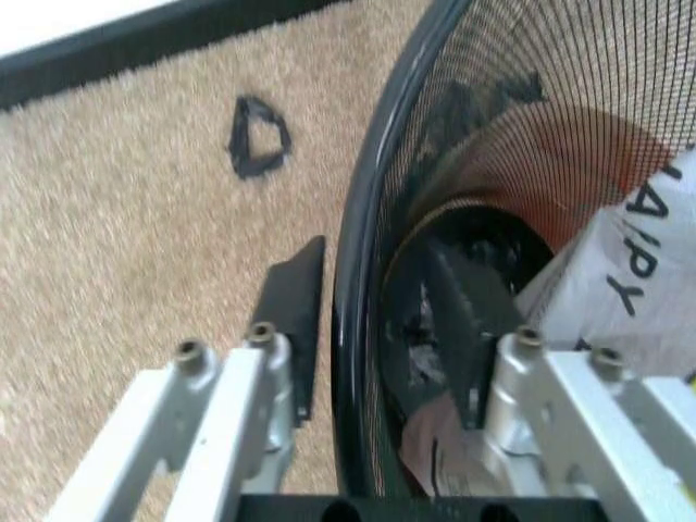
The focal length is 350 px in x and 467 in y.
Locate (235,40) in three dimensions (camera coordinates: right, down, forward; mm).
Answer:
(-115, -178, 373)

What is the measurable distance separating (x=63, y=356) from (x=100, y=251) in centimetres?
8.5

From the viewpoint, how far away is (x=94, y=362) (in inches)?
13.84

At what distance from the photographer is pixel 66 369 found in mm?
351

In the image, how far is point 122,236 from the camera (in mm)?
363

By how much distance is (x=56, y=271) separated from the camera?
360 mm

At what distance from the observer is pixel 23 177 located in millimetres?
366

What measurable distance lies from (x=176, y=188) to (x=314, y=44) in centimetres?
18.4

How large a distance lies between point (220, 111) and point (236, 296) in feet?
0.481

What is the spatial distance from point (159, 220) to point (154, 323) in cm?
7.9

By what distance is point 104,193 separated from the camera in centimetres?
36.6

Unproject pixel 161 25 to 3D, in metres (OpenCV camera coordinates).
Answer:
(-0.172, -0.169, 0.330)

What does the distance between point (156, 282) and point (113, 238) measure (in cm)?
5.7

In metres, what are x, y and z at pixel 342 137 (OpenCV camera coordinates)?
(-0.002, -0.099, 0.369)

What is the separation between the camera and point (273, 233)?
0.362 meters

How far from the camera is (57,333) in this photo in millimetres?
354

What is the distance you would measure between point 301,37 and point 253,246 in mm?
174

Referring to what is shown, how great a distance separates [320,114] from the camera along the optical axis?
0.371 meters
